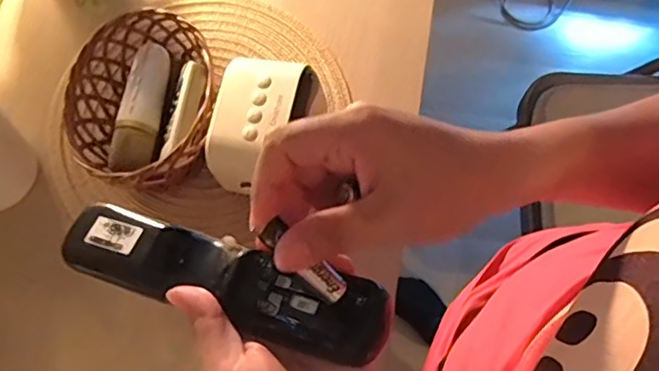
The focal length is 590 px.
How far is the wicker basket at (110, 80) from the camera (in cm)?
53.4
